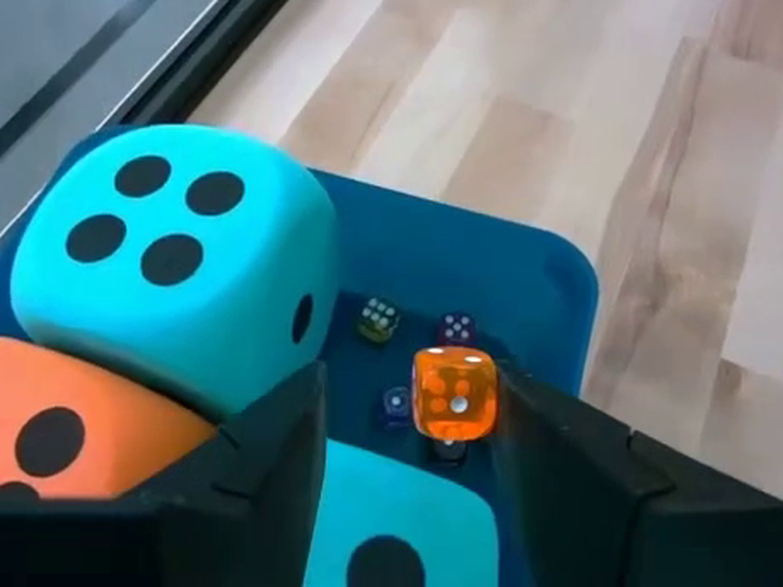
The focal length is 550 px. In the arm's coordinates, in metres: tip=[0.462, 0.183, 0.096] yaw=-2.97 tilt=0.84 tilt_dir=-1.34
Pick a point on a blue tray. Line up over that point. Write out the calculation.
Blue tray: at (560, 289)
Spot straight below the gripper: (410, 381)
Offset right in the image: about 0.051 m
Offset up in the image: about 0.047 m
Image right, in the arm's axes = (cos(yaw), sin(yaw)) = (cos(-2.97), sin(-2.97)) = (-0.985, -0.171)
Image up, in the arm's axes = (-sin(yaw), cos(yaw)) = (0.171, -0.985)
Move = offset right * image right + offset up * image up = 0.051 * (-0.985, -0.171) + 0.047 * (0.171, -0.985) = (-0.042, -0.055) m
Goal = tip + move = (0.462, 0.183) + (-0.042, -0.055) = (0.420, 0.128) m
Length of the move = sqrt((-0.042)^2 + (-0.055)^2) = 0.069 m
Lined up to begin with (within 0.02 m)? 0.069 >= 0.02, so no
